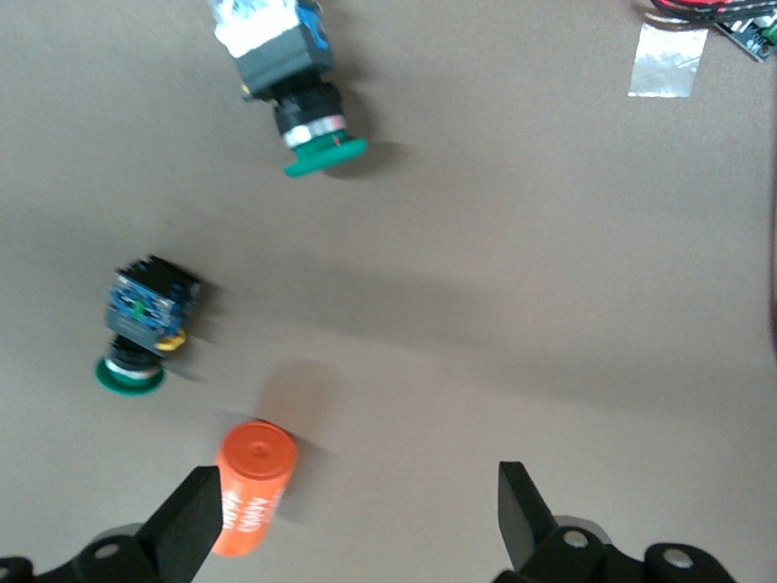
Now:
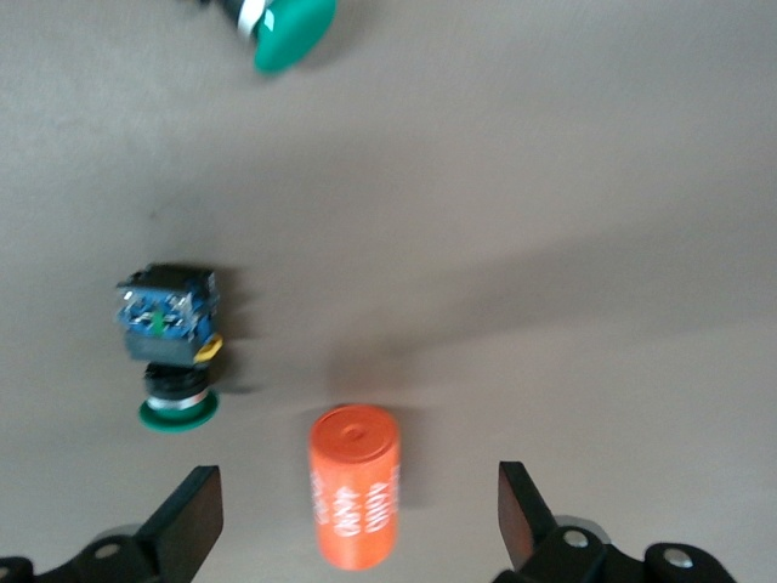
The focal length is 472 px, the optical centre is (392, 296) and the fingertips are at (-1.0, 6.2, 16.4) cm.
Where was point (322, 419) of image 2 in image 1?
[240, 427]
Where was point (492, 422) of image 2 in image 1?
[370, 481]
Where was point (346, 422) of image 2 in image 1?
[258, 437]
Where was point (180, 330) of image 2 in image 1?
[152, 322]
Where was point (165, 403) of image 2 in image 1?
[120, 369]
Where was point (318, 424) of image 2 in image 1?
[235, 431]
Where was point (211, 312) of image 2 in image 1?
[185, 313]
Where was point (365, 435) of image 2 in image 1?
[267, 455]
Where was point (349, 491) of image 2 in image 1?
[235, 495]
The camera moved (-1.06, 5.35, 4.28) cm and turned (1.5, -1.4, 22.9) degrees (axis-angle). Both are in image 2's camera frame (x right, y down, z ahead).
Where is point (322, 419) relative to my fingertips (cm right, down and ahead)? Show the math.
Same point in image 1: (240, 427)
Lens distortion: small
Corrected for the turn = (240, 427) rotated by (-1.5, 1.4, -22.9) degrees = (316, 486)
Parallax in y = 486 - 419 = 67 px
Pixels from centre = 486 - 296 = 190 px
Depth = (focal length × move down - pixels from centre × move ahead) / parallax = (472 × 5.35 - 190 × 4.28) / 67 = (2525.2 - 813.2) / 67 = 1712 / 67 = 25.6 cm
Right of the camera = (x - centre x) × depth / focal length = (322 - 392) × 25.6 / 472 = -3.8 cm
Down from the camera = (y - centre y) × depth / focal length = (419 - 296) × 25.6 / 472 = 6.7 cm
Offset = (right, down, depth) - fingertips = (-3.8, 6.7, 25.6) - (-1.0, 6.2, 16.4) = (-2.8, 0.5, 9.2) cm
Would closing now pinch that exact spot? no
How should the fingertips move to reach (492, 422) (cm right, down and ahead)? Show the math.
Same point in image 1: (370, 481)
Lens distortion: small
Corrected for the turn = (370, 481) rotated by (-1.5, 1.4, -22.9) degrees = (458, 487)
Parallax in y = 487 - 422 = 65 px
Pixels from centre = 487 - 296 = 191 px
Depth = (focal length × move down - pixels from centre × move ahead) / parallax = (472 × 5.35 - 191 × 4.28) / 65 = (2525.2 - 817.48) / 65 = 1707.72 / 65 = 26.3 cm
Right of the camera = (x - centre x) × depth / focal length = (492 - 392) × 26.3 / 472 = 5.6 cm
Down from the camera = (y - centre y) × depth / focal length = (422 - 296) × 26.3 / 472 = 7.0 cm
Offset = (right, down, depth) - fingertips = (5.6, 7.0, 26.3) - (-1.0, 6.2, 16.4) = (6.6, 0.8, 9.9) cm
Would closing now pinch that exact spot? no
